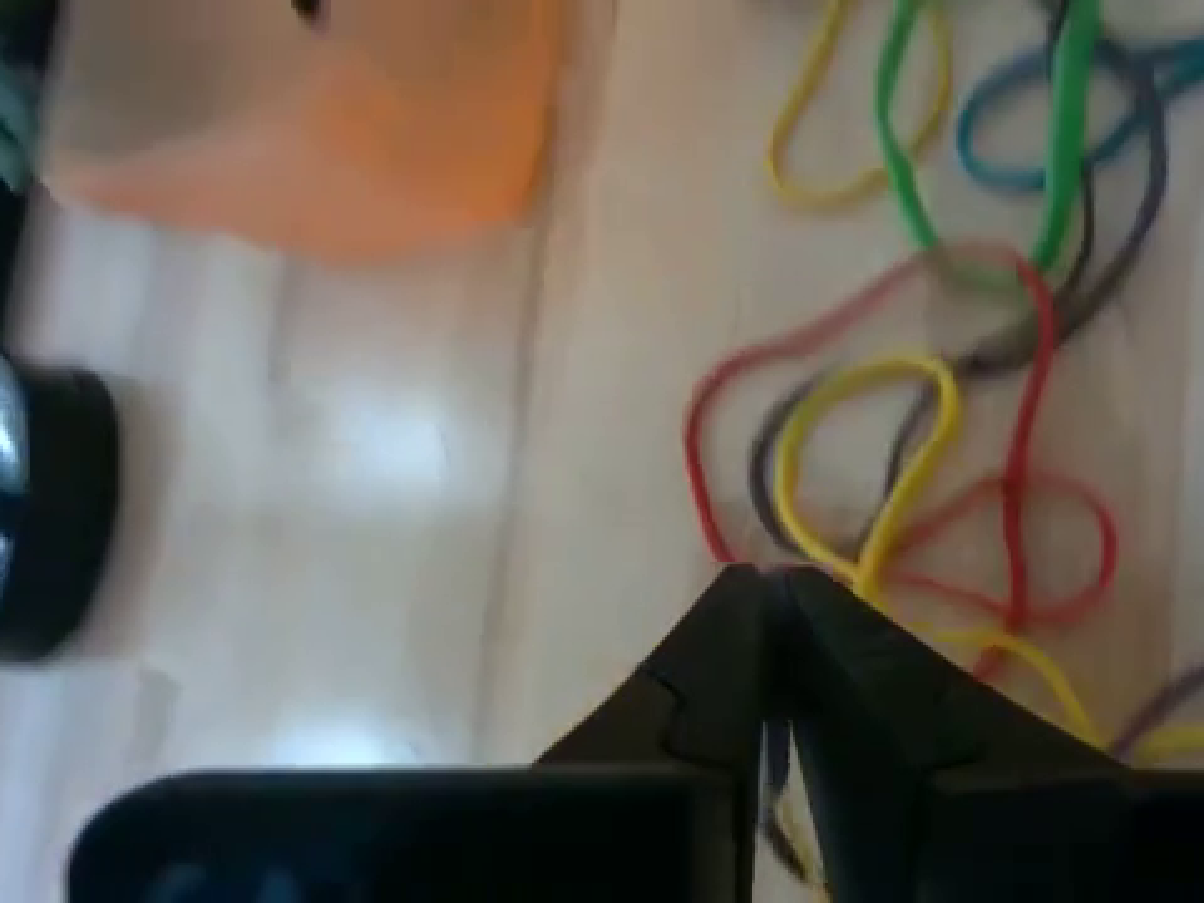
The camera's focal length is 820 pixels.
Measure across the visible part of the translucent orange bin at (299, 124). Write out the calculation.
Real span ≈ 13.7 cm
Edge pixels: (48, 131), (545, 131)
Span in pixels = 545 - 48 = 497 px
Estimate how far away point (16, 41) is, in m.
0.276
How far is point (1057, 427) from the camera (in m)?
0.137
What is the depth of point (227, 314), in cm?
28.3
